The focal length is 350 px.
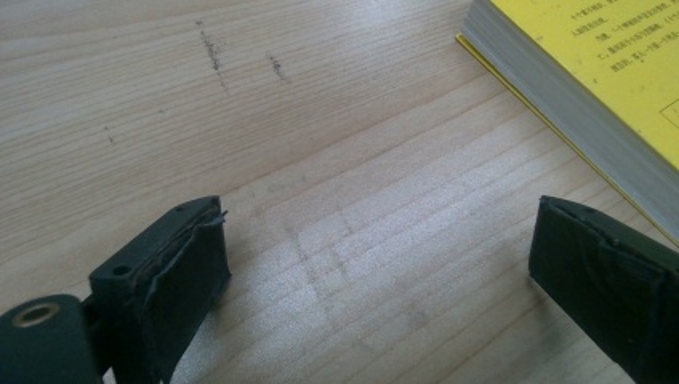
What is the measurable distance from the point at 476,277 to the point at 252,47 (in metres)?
0.117

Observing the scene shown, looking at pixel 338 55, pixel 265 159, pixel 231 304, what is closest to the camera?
pixel 231 304

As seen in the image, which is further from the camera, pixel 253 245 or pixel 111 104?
pixel 111 104

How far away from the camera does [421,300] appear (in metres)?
0.097

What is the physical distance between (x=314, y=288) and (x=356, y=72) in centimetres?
8.2

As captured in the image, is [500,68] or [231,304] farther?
[500,68]

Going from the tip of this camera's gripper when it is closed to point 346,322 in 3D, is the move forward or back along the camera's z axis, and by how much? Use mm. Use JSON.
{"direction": "back", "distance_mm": 18}

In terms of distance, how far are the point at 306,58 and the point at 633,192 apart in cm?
12.1

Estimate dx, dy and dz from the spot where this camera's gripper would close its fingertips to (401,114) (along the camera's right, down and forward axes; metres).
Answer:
(0.012, -0.034, 0.012)

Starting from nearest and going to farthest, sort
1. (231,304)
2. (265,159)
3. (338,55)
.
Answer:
(231,304)
(265,159)
(338,55)

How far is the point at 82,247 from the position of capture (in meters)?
0.102

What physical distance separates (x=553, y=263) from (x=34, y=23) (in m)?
0.204

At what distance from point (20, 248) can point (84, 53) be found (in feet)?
0.258

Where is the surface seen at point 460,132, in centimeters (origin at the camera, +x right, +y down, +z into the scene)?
(4.3, -2.1, 12.2)

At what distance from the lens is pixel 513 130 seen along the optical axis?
0.401 ft

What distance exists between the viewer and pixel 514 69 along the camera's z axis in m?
0.124

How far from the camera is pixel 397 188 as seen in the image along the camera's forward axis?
4.40 inches

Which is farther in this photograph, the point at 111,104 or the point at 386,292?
the point at 111,104

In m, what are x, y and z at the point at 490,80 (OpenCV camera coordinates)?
(0.058, -0.042, 0.132)

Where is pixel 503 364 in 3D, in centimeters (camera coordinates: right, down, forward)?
(4.3, 4.5, 9.0)

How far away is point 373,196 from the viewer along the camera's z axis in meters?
0.110

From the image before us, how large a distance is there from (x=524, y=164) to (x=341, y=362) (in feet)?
0.283

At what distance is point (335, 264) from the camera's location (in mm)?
101

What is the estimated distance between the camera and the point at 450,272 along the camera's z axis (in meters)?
0.100

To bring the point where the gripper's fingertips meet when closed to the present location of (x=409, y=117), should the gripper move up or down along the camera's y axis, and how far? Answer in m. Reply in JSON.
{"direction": "up", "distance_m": 0.033}

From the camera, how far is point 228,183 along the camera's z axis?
0.112 m

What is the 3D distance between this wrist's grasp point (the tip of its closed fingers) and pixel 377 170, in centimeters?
1.4
